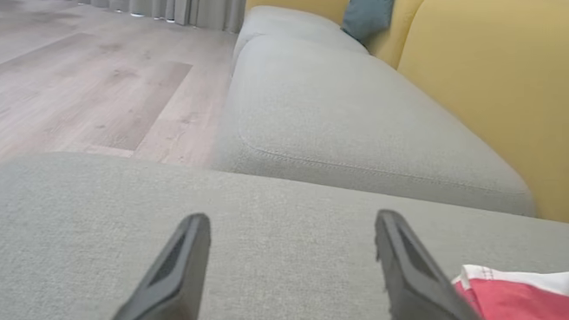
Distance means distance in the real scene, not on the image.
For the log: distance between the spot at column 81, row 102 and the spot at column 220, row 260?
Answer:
Around 1.47 m.
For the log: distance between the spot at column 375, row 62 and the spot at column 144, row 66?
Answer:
Around 1.24 m.
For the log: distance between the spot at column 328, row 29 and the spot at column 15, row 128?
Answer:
Around 1.38 m.
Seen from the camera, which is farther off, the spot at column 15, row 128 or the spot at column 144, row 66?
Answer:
The spot at column 144, row 66, I'd say.
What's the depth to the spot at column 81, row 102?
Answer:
Close to 1.58 m.
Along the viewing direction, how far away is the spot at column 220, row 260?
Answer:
I'd say 0.32 m.
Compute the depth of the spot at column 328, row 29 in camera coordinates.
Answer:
Around 2.05 m.
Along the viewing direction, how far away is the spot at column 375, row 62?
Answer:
About 1.50 m.
